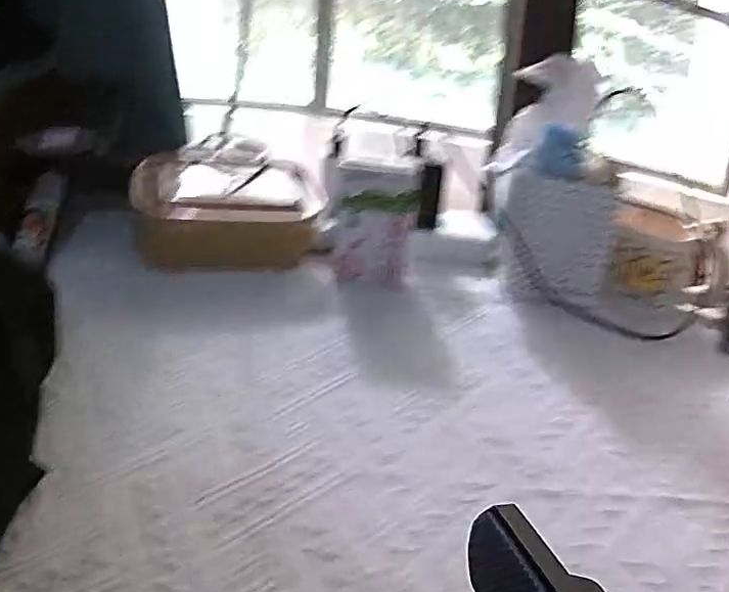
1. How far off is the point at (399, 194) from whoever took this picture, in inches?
~20.1 inches
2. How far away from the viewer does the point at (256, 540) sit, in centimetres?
~29.4 centimetres
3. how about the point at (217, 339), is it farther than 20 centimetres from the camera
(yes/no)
yes
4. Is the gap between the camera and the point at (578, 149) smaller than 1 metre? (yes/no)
yes
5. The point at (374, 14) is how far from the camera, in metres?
~1.855 metres
